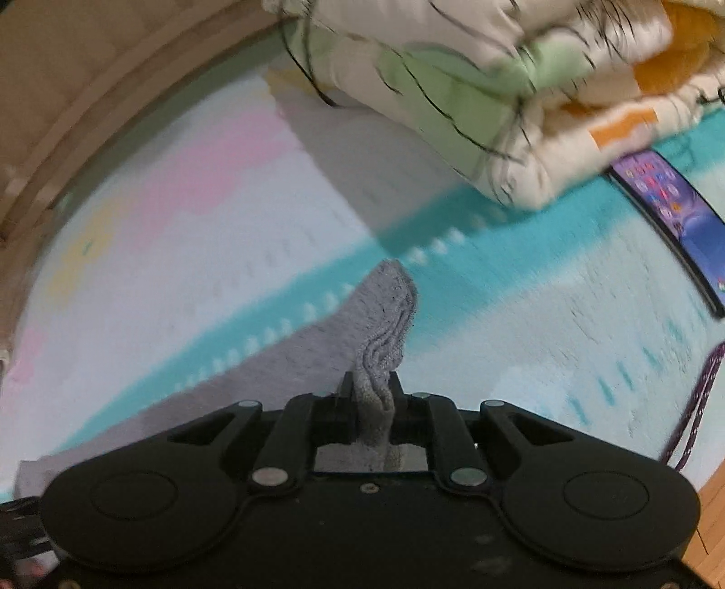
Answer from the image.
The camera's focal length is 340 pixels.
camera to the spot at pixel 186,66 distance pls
about 761 millimetres
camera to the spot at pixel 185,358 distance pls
about 282 millimetres
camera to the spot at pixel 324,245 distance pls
about 295 millimetres
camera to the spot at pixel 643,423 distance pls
about 155 millimetres
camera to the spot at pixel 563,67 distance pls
about 142 millimetres
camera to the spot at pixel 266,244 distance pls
about 319 millimetres
